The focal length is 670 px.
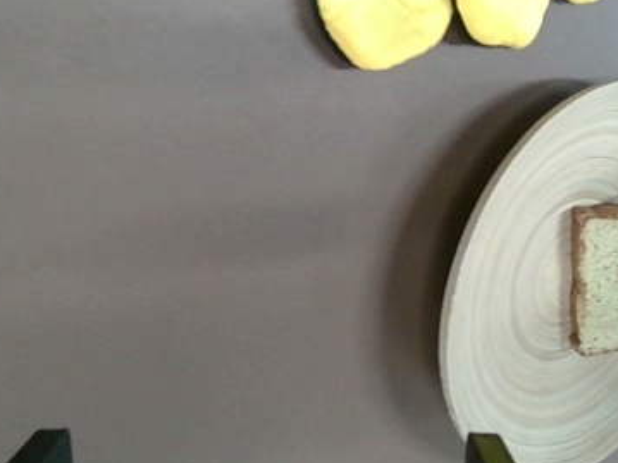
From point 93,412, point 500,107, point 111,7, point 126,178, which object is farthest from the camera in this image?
point 500,107

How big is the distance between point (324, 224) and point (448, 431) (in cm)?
20.8

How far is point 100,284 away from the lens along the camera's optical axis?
0.331 meters

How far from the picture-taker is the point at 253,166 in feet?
1.172

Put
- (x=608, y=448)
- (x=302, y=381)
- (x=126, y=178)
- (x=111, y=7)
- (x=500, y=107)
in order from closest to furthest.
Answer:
(x=111, y=7) < (x=126, y=178) < (x=302, y=381) < (x=500, y=107) < (x=608, y=448)

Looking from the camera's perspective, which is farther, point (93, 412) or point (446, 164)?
point (446, 164)

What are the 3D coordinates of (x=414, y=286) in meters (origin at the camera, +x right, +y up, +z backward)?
(0.069, -0.036, -0.441)

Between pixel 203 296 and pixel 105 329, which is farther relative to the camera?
pixel 203 296

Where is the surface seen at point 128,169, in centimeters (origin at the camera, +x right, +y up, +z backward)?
(-8.8, 3.0, -32.3)

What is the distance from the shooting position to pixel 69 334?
32.9cm

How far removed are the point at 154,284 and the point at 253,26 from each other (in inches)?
5.58

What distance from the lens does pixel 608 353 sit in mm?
547

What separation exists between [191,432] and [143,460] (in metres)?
0.030

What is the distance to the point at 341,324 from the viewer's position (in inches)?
16.42

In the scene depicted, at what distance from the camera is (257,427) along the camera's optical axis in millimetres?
404

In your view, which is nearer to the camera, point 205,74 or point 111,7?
point 111,7

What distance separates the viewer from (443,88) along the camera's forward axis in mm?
410

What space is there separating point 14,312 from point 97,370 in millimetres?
53

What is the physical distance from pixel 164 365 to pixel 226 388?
0.140 feet

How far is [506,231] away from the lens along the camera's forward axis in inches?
17.45

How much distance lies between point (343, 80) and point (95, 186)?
0.147 m

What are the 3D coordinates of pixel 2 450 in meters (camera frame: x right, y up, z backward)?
(-0.150, -0.107, -0.327)

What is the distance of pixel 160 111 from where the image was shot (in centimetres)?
32.4
